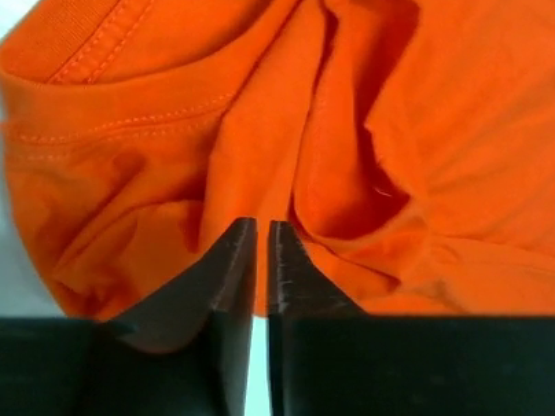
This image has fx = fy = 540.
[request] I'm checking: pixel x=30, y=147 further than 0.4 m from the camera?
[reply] No
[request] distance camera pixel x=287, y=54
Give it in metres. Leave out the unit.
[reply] 0.21
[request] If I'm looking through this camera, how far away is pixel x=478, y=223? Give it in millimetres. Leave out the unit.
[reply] 338
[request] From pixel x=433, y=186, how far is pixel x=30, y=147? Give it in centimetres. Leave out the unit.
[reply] 21
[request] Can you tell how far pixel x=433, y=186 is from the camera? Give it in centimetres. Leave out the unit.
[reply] 30
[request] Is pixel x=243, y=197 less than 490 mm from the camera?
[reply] Yes
